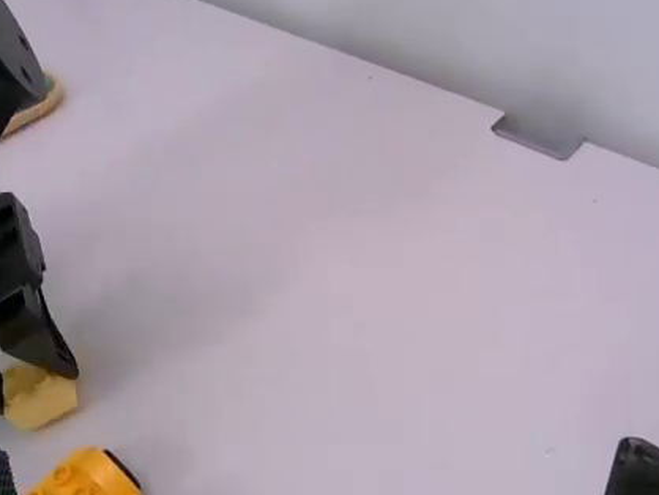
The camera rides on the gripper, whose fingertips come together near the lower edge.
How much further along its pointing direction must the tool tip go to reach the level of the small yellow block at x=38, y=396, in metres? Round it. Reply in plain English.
0.19 m in the pointing direction.

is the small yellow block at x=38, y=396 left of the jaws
Yep.

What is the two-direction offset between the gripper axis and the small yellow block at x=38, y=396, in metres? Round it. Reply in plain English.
You'd move 0.14 m to the left and 0.14 m down.

